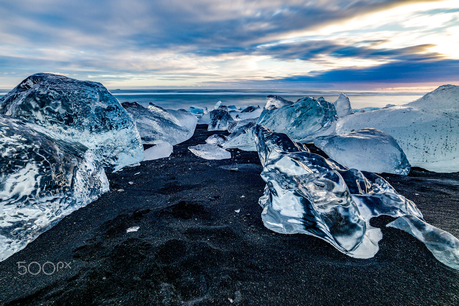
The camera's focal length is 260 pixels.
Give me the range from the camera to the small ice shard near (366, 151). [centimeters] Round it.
Its depth is about 176 centimeters.

